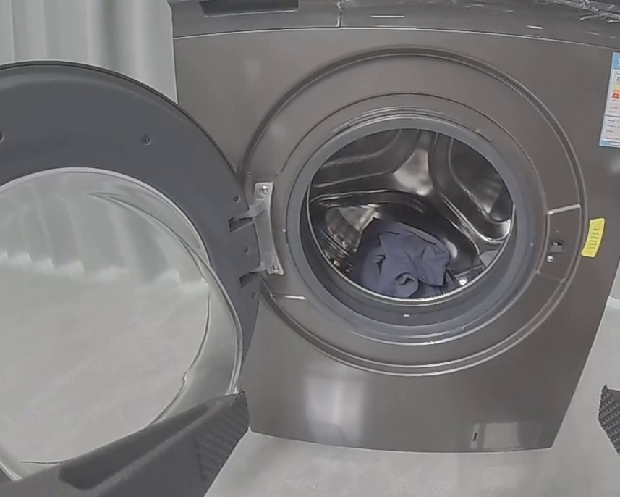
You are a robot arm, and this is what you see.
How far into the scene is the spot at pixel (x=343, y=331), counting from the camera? around 56.5 centimeters
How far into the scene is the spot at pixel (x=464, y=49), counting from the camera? around 33.9 centimeters
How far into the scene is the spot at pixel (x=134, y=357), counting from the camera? around 99.8 centimeters
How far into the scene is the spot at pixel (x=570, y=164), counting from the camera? around 36.3 centimeters
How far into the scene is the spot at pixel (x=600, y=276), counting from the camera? around 40.8 centimeters
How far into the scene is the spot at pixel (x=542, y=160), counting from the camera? around 37.3 centimeters
